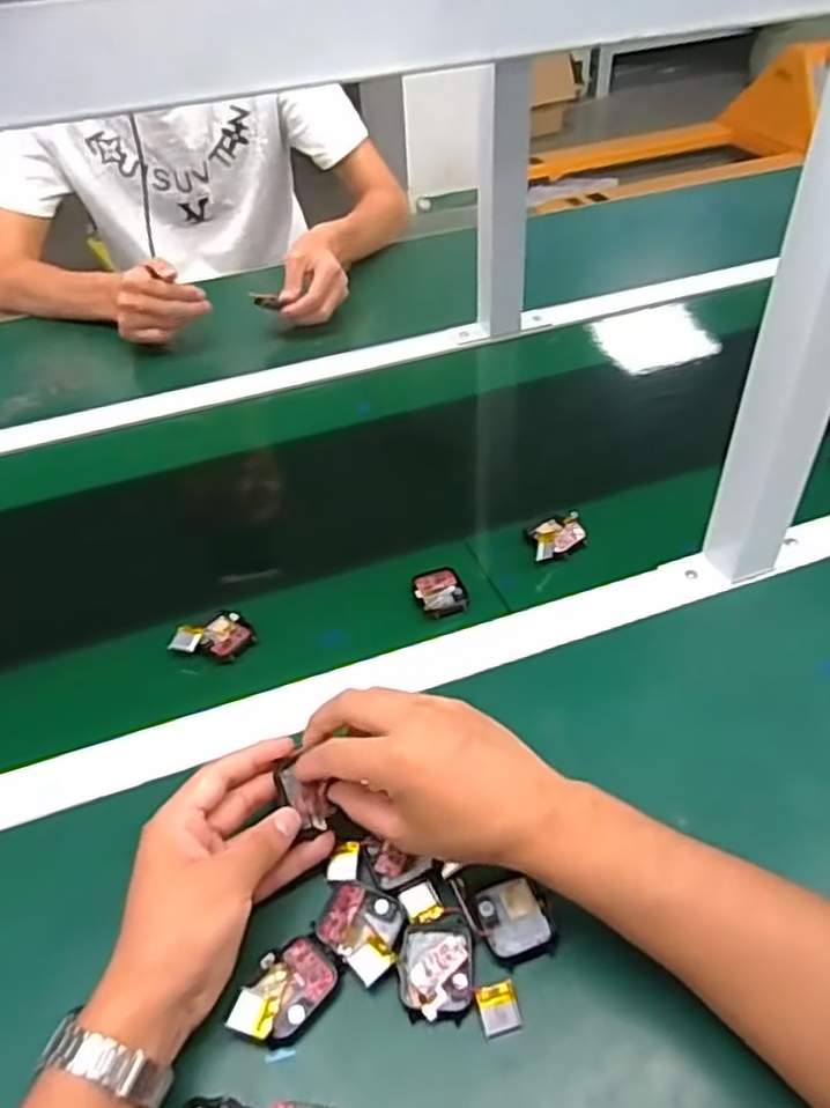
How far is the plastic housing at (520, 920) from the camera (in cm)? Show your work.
Endpoints: (498, 882), (528, 959)
Actual span ~ 4.5 cm
Span in pixels = sqrt((528 - 498)**2 + (959 - 882)**2) = 83 px
Focal length ~ 790 px
Distance = focal length * actual span / span in pixels = 790 * 4.5 / 83 = 42.8 cm
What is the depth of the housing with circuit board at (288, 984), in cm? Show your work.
Endpoints: (316, 937), (246, 1038)
Actual span ~ 6.3 cm
Span in pixels = sqrt((316 - 246)**2 + (1038 - 937)**2) = 123 px
Distance = focal length * actual span / span in pixels = 790 * 6.3 / 123 = 40.5 cm
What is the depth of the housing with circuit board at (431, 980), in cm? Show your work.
Endpoints: (433, 928), (433, 1022)
Actual span ~ 4.9 cm
Span in pixels = 1022 - 928 = 94 px
Distance = focal length * actual span / span in pixels = 790 * 4.9 / 94 = 41.2 cm
